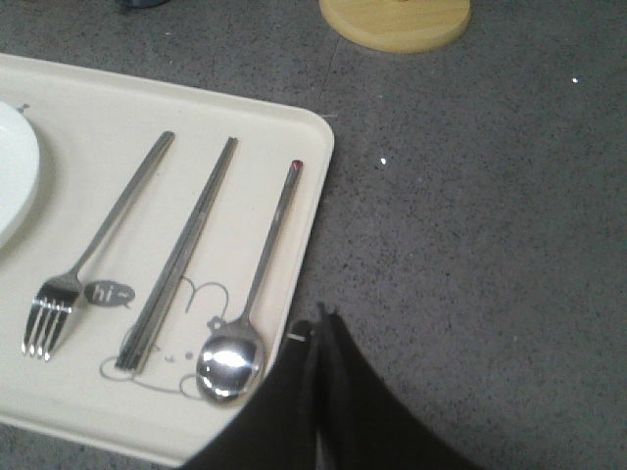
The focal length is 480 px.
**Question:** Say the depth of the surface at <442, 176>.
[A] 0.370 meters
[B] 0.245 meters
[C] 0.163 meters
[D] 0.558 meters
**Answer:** A

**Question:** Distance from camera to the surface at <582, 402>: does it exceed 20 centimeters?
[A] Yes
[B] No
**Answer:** A

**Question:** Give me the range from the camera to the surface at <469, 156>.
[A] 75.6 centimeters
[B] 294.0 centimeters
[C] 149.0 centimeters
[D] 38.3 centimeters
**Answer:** D

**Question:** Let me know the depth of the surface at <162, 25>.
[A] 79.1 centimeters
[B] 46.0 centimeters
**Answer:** B

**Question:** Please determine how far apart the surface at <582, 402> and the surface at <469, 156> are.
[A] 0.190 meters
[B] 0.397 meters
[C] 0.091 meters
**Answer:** A

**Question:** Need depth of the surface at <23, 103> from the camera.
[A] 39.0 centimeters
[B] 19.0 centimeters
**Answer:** A

